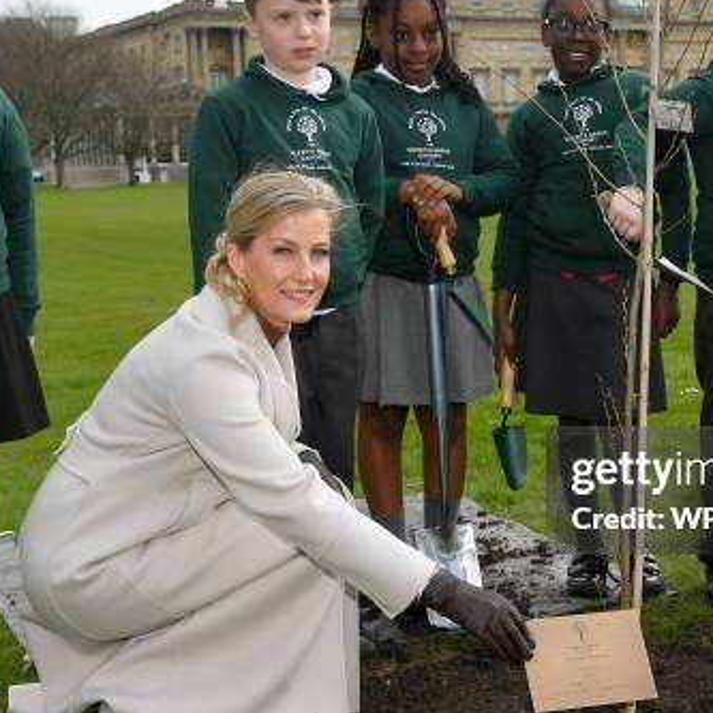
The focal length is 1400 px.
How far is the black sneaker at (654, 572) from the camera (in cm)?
485.9
